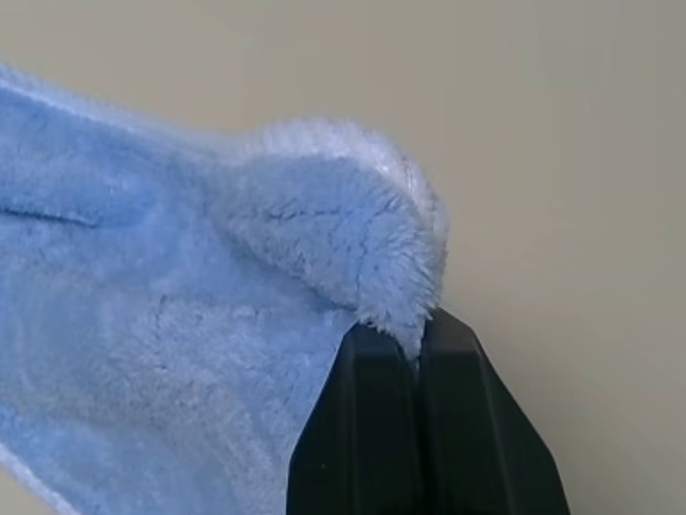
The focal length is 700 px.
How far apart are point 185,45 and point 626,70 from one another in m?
0.21

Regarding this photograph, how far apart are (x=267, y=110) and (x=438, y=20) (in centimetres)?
9.4

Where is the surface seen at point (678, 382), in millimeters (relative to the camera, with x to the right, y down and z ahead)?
(155, 58, 319)

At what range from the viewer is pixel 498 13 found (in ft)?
1.12

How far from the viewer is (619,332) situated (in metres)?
0.32

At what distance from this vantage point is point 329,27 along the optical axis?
332mm

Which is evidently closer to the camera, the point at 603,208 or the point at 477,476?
the point at 477,476

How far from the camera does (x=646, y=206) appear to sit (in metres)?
0.33

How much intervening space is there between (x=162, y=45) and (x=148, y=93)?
2.4 centimetres

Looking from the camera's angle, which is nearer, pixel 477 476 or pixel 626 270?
pixel 477 476

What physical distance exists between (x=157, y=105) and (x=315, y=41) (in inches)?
3.10

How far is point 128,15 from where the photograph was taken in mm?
324

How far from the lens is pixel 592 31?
13.64 inches

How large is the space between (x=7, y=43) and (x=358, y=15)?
15.9 cm

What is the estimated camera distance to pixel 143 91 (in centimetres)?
31.7

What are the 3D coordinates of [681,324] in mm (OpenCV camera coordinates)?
(159, 31, 325)

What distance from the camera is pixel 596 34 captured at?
0.35 metres

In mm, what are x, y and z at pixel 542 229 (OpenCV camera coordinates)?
(92, -13, 323)

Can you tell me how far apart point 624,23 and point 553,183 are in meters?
0.09

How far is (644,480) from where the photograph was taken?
12.01 inches
